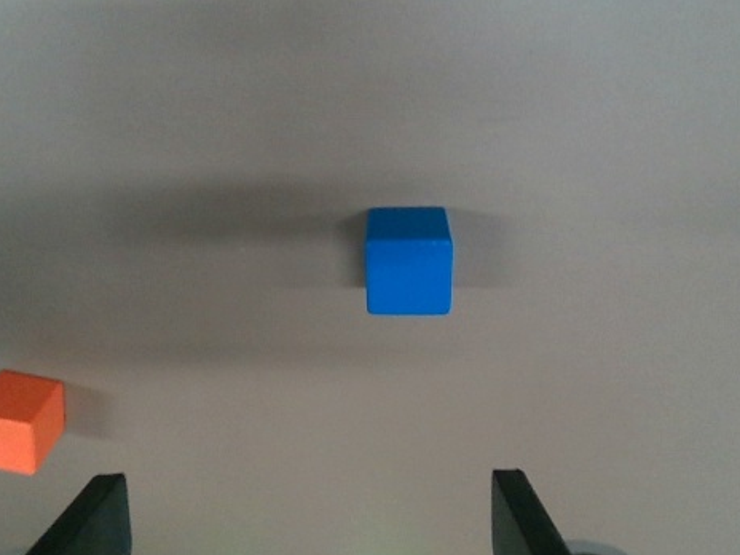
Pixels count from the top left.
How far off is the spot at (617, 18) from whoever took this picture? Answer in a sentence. The camera sees the spot at (617, 18) at a depth of 33.0 cm.
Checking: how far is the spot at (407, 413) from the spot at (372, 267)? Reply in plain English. Straight-line distance, the spot at (407, 413) to the spot at (372, 267): 15.9 cm.
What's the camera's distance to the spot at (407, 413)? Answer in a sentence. From the viewpoint of this photo, the spot at (407, 413) is 46.9 cm away.
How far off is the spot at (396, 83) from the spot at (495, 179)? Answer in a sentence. The Euclidean distance from the spot at (495, 179) to the spot at (396, 83) measures 8.4 cm.
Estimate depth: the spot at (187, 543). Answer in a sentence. The photo places the spot at (187, 543) at a depth of 55.1 cm.
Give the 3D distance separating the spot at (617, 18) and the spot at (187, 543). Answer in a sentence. Measured point to point, the spot at (617, 18) and the spot at (187, 543) are 52.8 cm apart.
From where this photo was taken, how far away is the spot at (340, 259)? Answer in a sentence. The distance from the camera to the spot at (340, 259) comes out to 40.7 cm.
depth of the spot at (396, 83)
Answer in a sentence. The z-distance from the camera to the spot at (396, 83) is 35.1 cm.
